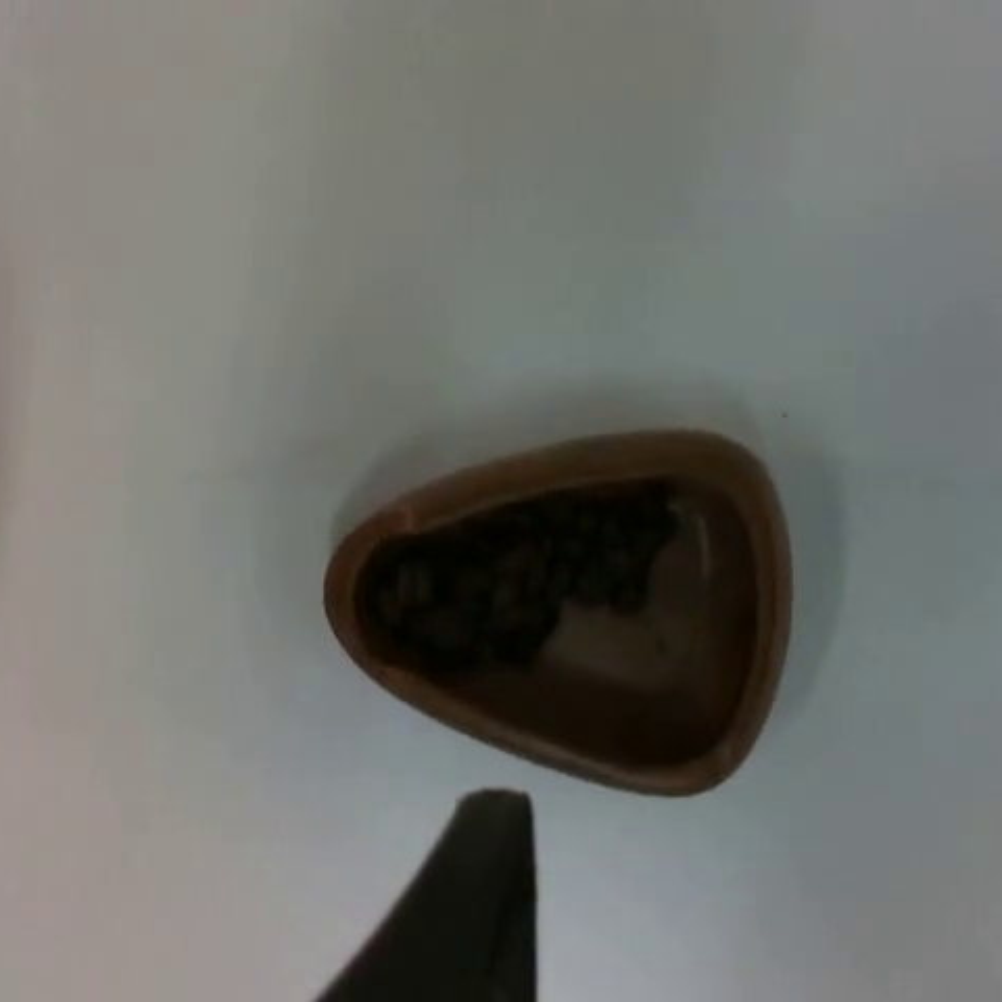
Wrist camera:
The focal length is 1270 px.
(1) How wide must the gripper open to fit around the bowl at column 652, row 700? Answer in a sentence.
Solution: To grasp the bowl at column 652, row 700, the gripper must open about 9.6 centimeters.
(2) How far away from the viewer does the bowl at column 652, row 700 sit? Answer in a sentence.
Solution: The depth of the bowl at column 652, row 700 is 27.6 centimeters.
